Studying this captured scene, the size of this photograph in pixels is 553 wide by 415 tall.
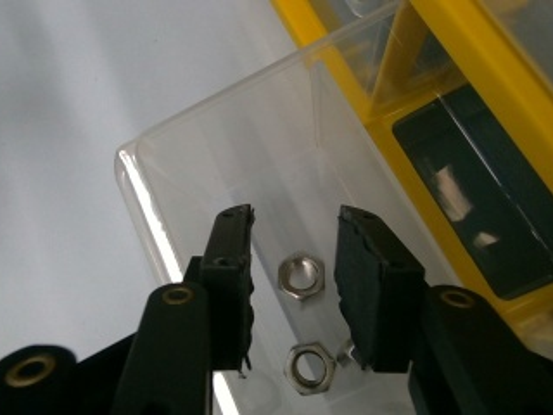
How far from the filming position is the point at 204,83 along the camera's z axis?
9.59 inches

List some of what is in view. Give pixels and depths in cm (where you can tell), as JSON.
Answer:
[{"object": "clear drawer", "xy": [177, 163]}, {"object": "nut", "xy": [301, 275], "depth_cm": 20.3}]

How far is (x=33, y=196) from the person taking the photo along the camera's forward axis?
235mm

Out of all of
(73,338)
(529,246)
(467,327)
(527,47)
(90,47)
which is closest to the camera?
(467,327)

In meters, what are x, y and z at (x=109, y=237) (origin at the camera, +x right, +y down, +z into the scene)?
(-0.102, 0.018, 0.223)

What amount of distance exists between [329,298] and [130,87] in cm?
18.7

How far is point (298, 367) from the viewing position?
0.186 meters

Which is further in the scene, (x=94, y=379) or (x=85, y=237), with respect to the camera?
(x=85, y=237)

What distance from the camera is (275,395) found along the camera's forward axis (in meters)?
0.192

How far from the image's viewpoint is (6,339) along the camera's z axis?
0.701 ft

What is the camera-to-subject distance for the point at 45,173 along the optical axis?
23.9 centimetres

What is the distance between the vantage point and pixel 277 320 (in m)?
0.203

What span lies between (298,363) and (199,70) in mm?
190

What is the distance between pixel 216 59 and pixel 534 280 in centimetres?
21.8

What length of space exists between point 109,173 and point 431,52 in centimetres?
19.2

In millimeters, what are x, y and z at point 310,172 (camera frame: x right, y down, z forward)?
(19, -21, 222)

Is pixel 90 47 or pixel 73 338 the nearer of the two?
pixel 73 338

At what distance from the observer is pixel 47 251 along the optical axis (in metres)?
0.225
